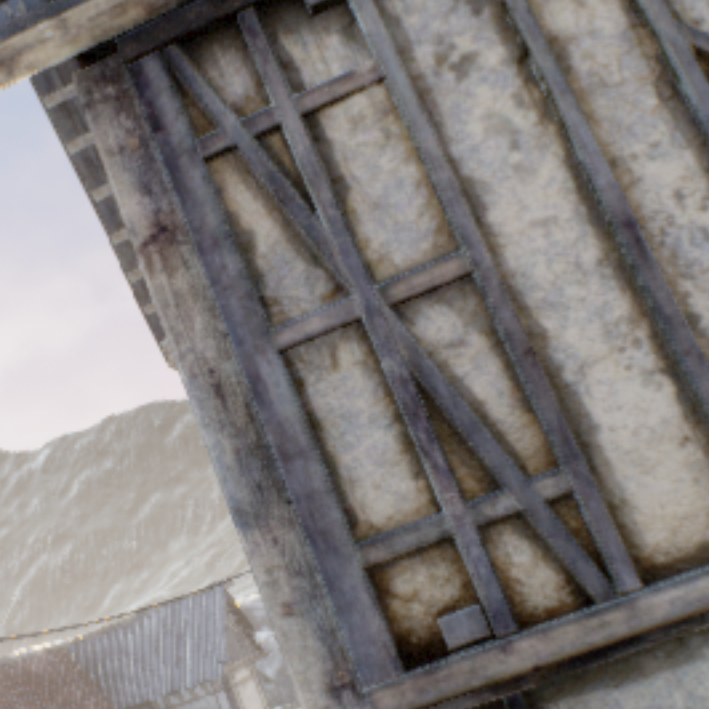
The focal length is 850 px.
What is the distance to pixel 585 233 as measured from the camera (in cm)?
346

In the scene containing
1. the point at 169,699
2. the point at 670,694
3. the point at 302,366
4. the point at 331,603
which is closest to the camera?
the point at 331,603

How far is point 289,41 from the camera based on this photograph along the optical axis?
12.2 ft

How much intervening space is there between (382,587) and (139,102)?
7.43 feet

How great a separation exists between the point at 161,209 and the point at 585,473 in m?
1.99

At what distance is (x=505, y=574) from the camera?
3167 millimetres

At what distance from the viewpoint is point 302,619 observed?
3.18m

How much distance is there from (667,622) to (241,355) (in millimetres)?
1801

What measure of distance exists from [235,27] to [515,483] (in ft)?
7.31

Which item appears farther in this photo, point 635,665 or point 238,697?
point 238,697

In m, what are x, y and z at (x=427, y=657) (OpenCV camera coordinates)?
(0.25, 1.11, 3.10)

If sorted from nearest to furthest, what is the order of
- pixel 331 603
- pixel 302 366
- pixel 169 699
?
pixel 331 603 → pixel 302 366 → pixel 169 699

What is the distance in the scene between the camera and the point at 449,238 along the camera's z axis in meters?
3.48

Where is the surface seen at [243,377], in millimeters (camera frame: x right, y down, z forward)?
(-464, 99, 3419)

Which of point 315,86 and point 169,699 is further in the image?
point 169,699

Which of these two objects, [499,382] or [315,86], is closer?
[499,382]

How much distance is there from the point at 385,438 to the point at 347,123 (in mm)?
1304

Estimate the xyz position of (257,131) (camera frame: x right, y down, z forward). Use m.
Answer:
(-0.43, -0.91, 3.60)

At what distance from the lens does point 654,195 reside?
349 centimetres

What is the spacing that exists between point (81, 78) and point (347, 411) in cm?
192

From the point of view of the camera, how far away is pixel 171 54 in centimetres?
370

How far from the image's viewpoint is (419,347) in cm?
335

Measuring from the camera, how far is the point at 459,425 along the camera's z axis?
327 centimetres
